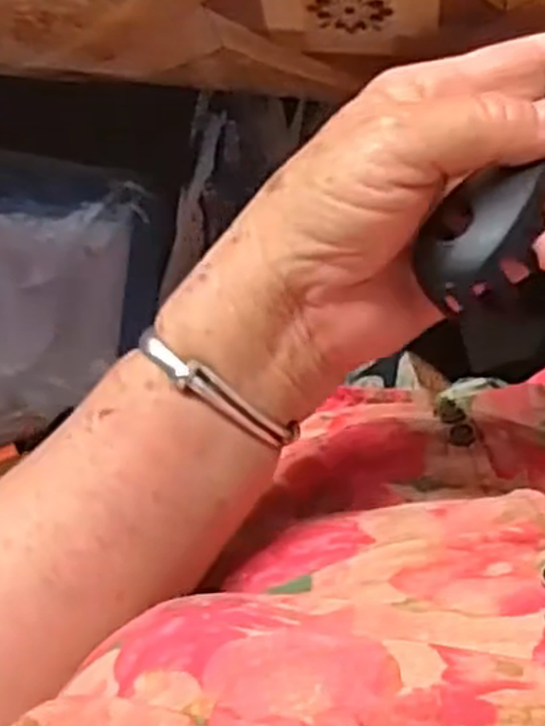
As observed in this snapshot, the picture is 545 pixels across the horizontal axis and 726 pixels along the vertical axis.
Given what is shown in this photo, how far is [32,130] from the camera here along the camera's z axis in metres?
1.22

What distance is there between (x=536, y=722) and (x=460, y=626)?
72 mm

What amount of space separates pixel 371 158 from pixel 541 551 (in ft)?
0.44

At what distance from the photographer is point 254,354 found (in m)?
0.28

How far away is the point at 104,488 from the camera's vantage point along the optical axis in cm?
28.0

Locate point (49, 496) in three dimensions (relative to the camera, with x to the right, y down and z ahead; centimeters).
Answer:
(-7.0, 4.3, 28.3)

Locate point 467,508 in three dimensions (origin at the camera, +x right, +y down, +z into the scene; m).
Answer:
(0.068, 0.051, 0.303)

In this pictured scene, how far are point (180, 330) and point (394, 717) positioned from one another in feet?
0.45

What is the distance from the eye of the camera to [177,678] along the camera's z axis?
0.23 m

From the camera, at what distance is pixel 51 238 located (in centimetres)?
64.8

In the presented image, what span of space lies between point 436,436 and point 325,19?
0.553 feet

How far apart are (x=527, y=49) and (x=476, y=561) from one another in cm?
16.5

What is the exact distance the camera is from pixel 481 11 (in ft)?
1.03

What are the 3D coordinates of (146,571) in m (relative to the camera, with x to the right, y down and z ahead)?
(-0.040, 0.067, 0.282)

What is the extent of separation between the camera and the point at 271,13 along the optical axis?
1.096ft

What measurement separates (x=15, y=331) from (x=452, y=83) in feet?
1.81

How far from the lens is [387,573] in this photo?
28.1cm

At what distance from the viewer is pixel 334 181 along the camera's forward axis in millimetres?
257
